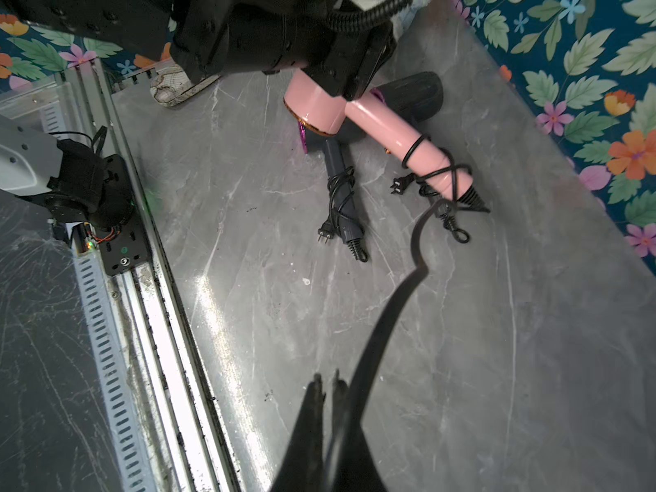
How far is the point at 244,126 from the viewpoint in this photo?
0.515 meters

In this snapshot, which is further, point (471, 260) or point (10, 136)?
point (471, 260)

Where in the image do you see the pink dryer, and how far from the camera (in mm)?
[386, 123], 289 mm

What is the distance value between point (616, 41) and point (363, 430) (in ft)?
2.041

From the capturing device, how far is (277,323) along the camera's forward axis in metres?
0.433

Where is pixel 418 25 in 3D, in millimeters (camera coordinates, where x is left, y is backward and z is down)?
(-190, -580, -436)

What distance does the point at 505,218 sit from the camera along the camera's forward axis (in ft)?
1.572

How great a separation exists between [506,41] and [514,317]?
478mm

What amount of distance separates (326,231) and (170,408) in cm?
34.0

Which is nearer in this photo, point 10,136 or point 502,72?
point 10,136

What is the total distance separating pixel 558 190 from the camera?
493 millimetres

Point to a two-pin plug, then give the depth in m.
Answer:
(398,185), 0.471 m

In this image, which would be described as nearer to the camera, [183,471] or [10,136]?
[10,136]

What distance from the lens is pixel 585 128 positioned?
46.7cm

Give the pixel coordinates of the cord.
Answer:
[394, 306]

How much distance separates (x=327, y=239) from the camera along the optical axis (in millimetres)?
465

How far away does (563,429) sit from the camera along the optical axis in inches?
15.99

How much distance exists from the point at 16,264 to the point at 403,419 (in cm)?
66.0

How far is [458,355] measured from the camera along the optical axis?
427 mm

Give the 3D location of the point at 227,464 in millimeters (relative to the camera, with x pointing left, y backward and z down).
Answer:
(141, -386, 283)
